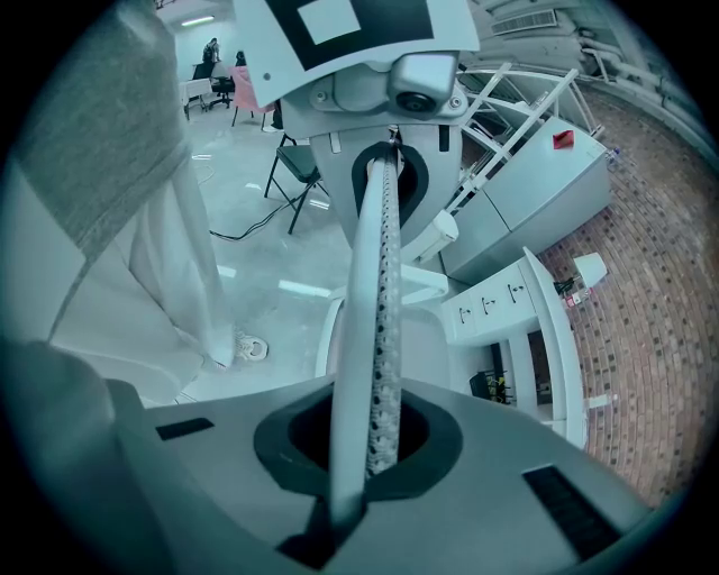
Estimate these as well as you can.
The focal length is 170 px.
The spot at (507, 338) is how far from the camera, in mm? 1036 mm from the camera.
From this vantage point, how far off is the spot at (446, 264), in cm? That's 145.0 cm.
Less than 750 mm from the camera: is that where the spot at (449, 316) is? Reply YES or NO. NO
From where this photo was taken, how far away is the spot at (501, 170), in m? 0.920 m from the camera.
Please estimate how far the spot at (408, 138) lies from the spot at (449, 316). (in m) Somewhere around 1.298 m.
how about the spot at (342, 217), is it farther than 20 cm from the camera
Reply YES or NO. NO
